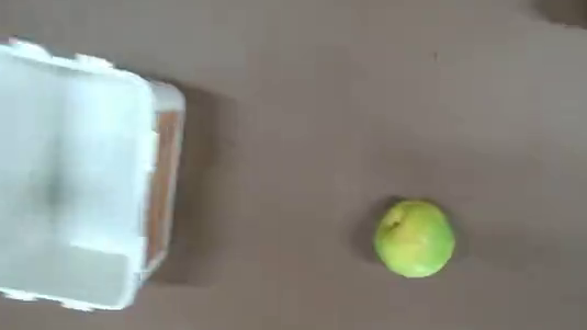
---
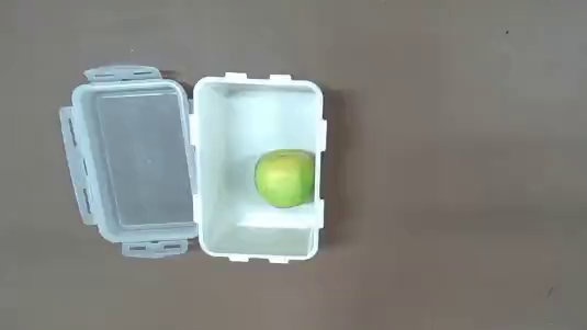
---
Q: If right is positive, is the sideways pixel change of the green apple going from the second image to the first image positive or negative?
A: Positive.
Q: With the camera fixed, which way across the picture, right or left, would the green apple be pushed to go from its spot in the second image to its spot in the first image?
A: Right.
